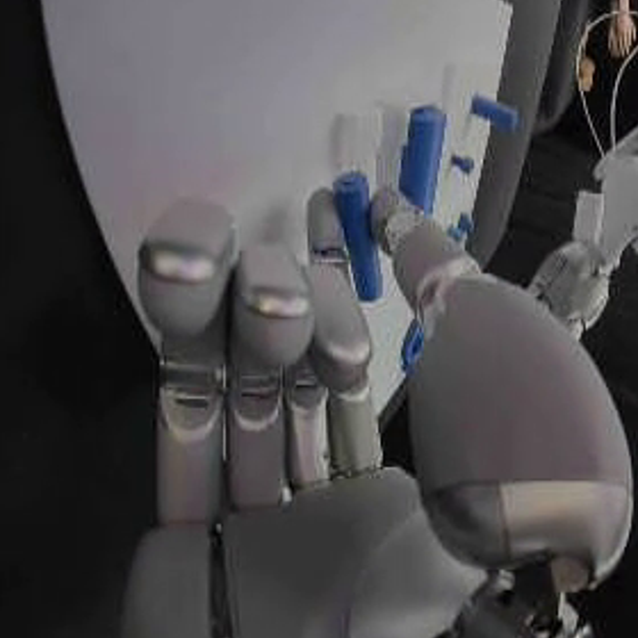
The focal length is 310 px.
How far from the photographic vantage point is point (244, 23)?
9.2 centimetres

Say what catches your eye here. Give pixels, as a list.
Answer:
- short blue pin [361,231]

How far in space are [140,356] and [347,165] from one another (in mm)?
129

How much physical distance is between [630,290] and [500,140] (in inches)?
53.85

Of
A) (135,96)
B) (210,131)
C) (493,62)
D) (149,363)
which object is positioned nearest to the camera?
(135,96)

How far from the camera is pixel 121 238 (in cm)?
9.7

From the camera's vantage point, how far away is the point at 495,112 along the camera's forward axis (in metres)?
0.207

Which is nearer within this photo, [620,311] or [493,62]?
[493,62]

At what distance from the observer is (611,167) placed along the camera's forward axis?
241mm

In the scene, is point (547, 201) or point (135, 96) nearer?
point (135, 96)

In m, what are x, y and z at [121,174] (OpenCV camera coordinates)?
(-0.067, -0.037, 0.088)

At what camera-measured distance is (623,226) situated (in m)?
0.236

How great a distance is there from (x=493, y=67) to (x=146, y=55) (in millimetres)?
318

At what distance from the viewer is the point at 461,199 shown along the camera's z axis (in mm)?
311

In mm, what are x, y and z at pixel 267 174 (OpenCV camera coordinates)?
(-24, -50, 129)

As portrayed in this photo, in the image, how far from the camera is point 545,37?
14.13 inches

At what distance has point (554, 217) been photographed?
1.325 metres

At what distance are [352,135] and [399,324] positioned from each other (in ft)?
0.654
